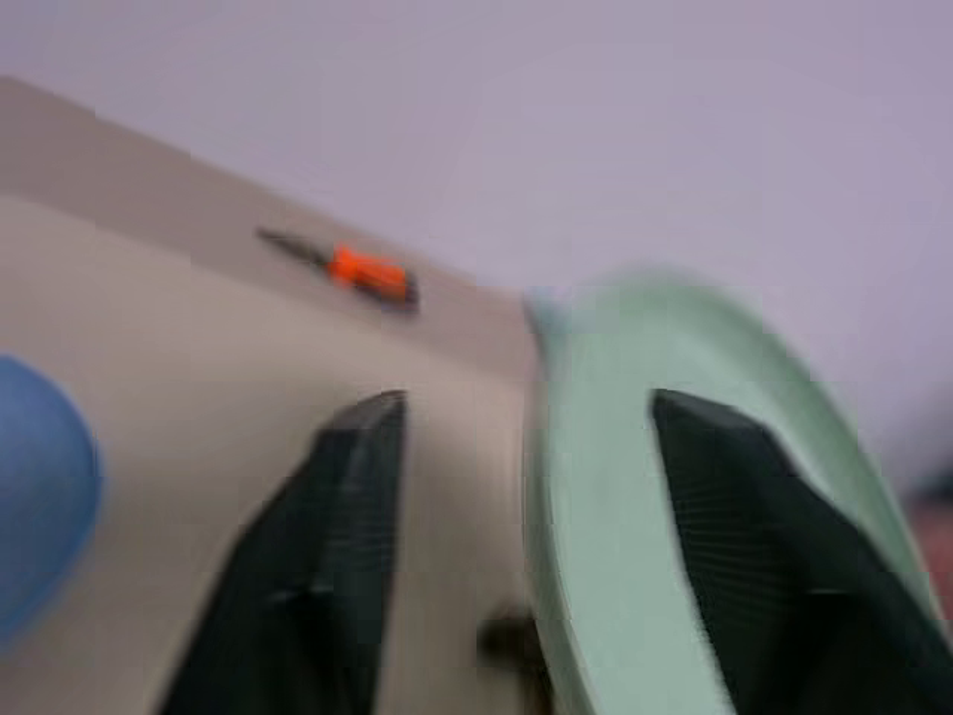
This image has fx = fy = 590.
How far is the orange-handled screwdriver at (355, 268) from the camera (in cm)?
54.4
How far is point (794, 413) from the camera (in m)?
0.253
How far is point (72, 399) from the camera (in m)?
0.290
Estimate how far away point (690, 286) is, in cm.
22.7
